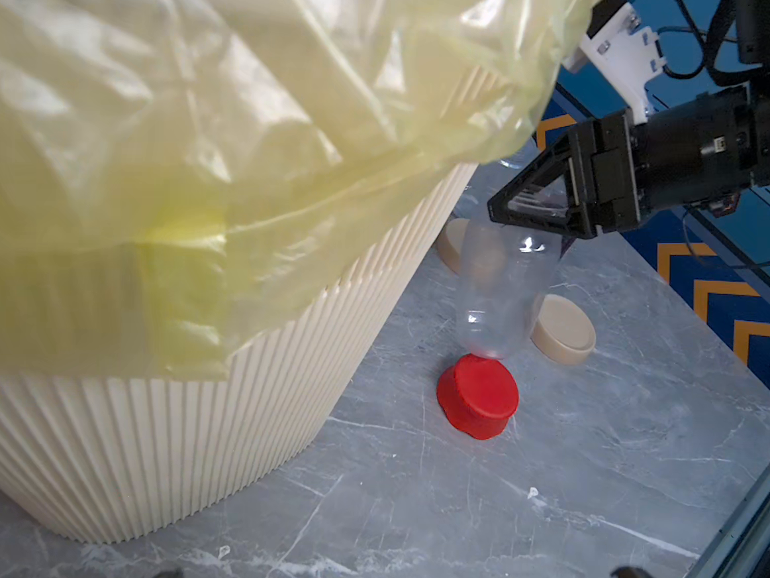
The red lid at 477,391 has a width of 6.7cm.
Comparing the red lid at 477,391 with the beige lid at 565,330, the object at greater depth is the beige lid.
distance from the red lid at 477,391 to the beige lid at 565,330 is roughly 16.4cm
